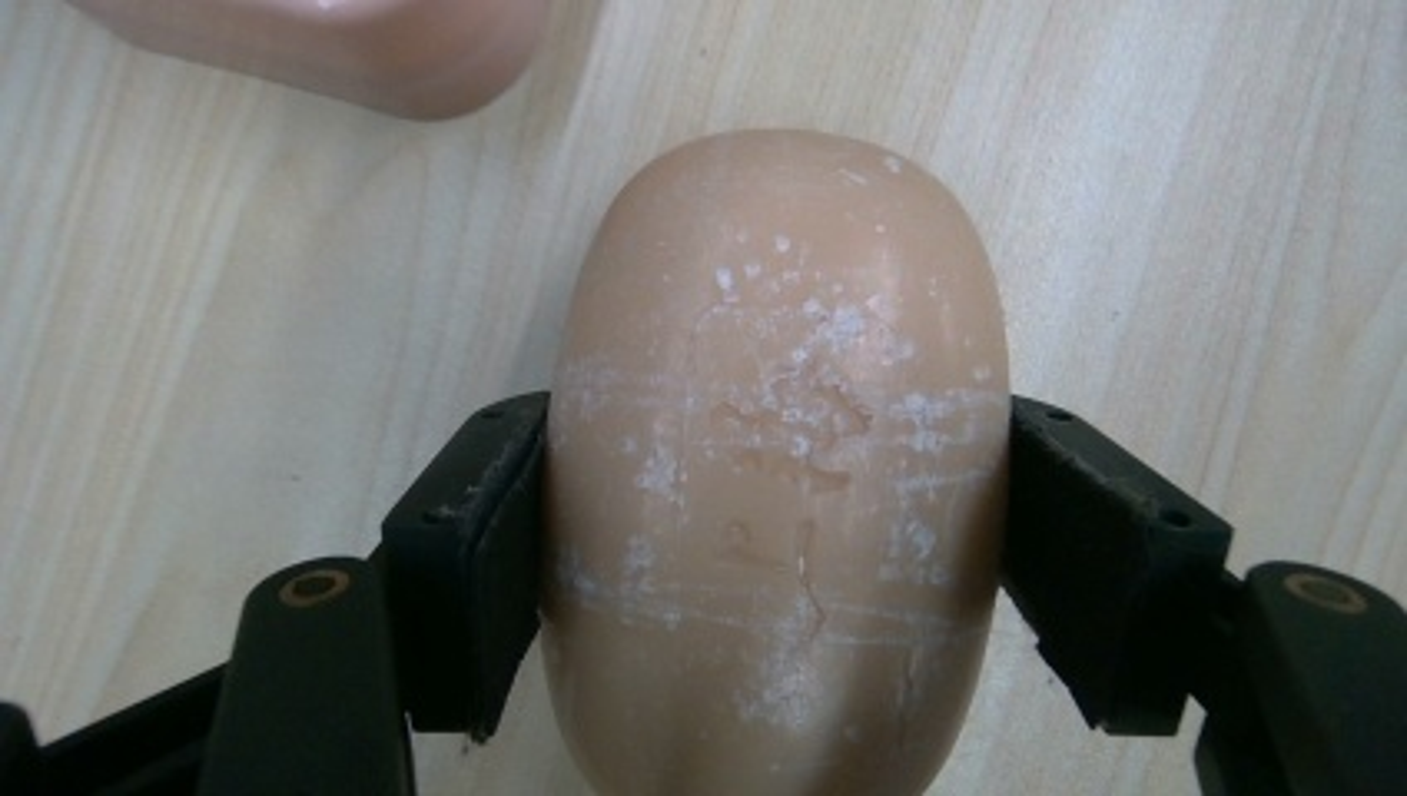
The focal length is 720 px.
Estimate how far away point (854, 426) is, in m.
0.073
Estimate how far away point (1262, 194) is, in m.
0.126
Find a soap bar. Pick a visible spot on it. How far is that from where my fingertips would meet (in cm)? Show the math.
Where the fingertips would meet: at (765, 446), depth ≈ 11.4 cm
Soap bar: at (778, 416), depth ≈ 7.2 cm
Ahead = object depth − fingertip depth = 7.2 − 11.4 = -4.2 cm
Right of the fingertips ≈ -0.2 cm
Down from the fingertips ≈ -0.6 cm
Straight-line distance = √(ahead² + right² + down²) = √((-4.2)² + (-0.2)² + (-0.6)²) = 4.2 cm
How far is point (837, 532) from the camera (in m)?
0.072
